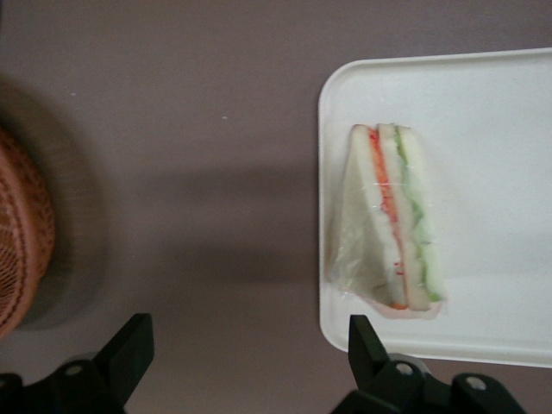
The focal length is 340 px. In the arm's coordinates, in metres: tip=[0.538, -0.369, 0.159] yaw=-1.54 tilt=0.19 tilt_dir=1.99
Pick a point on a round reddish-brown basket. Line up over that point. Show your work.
Round reddish-brown basket: at (21, 241)
Going straight down, the gripper lands at: (293, 227)
Error right in the picture: about -0.238 m
Error up in the picture: about -0.005 m
Picture right, in the arm's axes = (cos(yaw), sin(yaw)) = (cos(-1.54), sin(-1.54)) = (0.031, -1.000)
Picture up, in the arm's axes = (-sin(yaw), cos(yaw)) = (1.000, 0.031)
Move = error right * picture right + error up * picture up = -0.238 * (0.031, -1.000) + (-0.005) * (1.000, 0.031) = (-0.012, 0.238) m
Goal = tip + move = (0.538, -0.369) + (-0.012, 0.238) = (0.526, -0.131) m
Length of the move = sqrt((-0.012)^2 + 0.238^2) = 0.238 m
Lined up to begin with (within 0.02 m)? 0.238 >= 0.02, so no
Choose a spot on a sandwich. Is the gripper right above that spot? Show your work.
Sandwich: at (390, 220)
Going straight down, the gripper lands at: (293, 227)
Error right in the picture: about 0.080 m
Error up in the picture: about 0.023 m
Picture right, in the arm's axes = (cos(yaw), sin(yaw)) = (cos(-1.54), sin(-1.54)) = (0.031, -1.000)
Picture up, in the arm's axes = (-sin(yaw), cos(yaw)) = (1.000, 0.031)
Move = error right * picture right + error up * picture up = 0.080 * (0.031, -1.000) + 0.023 * (1.000, 0.031) = (0.025, -0.079) m
Goal = tip + move = (0.538, -0.369) + (0.025, -0.079) = (0.563, -0.448) m
Length of the move = sqrt(0.025^2 + (-0.079)^2) = 0.083 m
Lined up (within 0.02 m)? 0.083 >= 0.02, so no
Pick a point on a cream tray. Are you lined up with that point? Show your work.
Cream tray: at (500, 103)
Going straight down, the gripper lands at: (293, 227)
Error right in the picture: about 0.163 m
Error up in the picture: about 0.108 m
Picture right, in the arm's axes = (cos(yaw), sin(yaw)) = (cos(-1.54), sin(-1.54)) = (0.031, -1.000)
Picture up, in the arm's axes = (-sin(yaw), cos(yaw)) = (1.000, 0.031)
Move = error right * picture right + error up * picture up = 0.163 * (0.031, -1.000) + 0.108 * (1.000, 0.031) = (0.113, -0.160) m
Goal = tip + move = (0.538, -0.369) + (0.113, -0.160) = (0.651, -0.529) m
Length of the move = sqrt(0.113^2 + (-0.160)^2) = 0.196 m
Lined up (within 0.02 m)? 0.196 >= 0.02, so no
